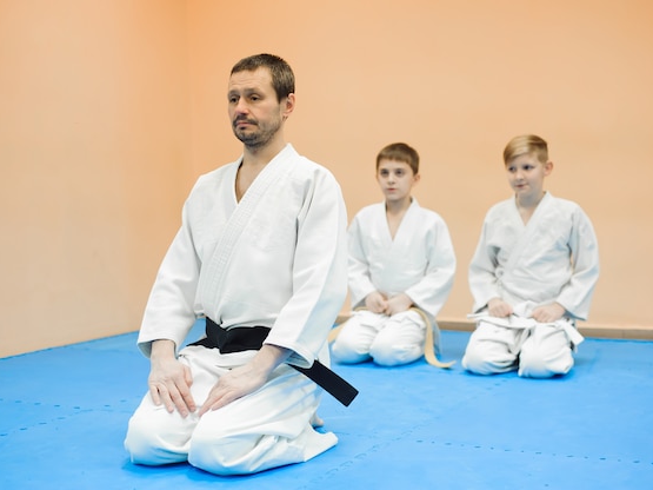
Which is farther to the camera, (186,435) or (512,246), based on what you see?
(512,246)

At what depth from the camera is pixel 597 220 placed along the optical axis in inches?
226

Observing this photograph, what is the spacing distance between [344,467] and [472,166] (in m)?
3.91

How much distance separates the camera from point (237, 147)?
7.05 metres

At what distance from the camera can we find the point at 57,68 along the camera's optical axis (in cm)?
564

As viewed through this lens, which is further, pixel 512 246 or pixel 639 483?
pixel 512 246

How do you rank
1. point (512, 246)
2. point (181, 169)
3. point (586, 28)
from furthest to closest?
point (181, 169)
point (586, 28)
point (512, 246)

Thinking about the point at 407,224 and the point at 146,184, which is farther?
the point at 146,184

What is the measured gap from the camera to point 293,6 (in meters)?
6.77

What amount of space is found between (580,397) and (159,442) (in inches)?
82.0

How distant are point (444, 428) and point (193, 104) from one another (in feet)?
16.0

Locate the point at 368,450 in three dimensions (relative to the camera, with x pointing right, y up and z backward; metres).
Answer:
(0.15, -0.74, -2.82)

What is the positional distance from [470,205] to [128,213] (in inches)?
109

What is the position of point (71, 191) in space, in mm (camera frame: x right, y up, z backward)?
(-1886, 395, -5744)

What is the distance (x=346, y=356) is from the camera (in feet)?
15.7

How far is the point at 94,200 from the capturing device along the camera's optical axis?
19.6 ft

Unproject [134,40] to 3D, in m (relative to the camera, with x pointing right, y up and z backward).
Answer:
(-1.60, 1.71, -6.50)

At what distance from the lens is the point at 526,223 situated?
15.7 feet

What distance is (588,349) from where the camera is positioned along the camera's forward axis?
17.0 ft

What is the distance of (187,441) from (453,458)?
0.92m

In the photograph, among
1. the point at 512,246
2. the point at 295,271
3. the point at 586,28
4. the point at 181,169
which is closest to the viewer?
the point at 295,271

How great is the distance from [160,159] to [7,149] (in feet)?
5.64

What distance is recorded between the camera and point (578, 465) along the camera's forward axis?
2.60 m
